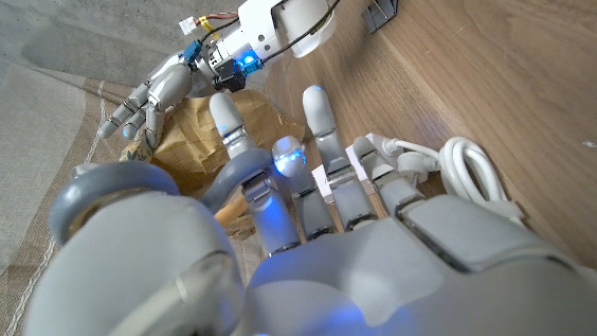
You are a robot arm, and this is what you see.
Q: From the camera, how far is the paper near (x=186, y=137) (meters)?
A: 0.349 meters
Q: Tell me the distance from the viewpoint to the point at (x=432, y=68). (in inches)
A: 10.5 inches
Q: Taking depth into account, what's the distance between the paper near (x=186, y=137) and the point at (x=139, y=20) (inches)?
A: 30.2 inches
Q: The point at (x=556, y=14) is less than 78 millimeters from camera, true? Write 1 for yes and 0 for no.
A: 0
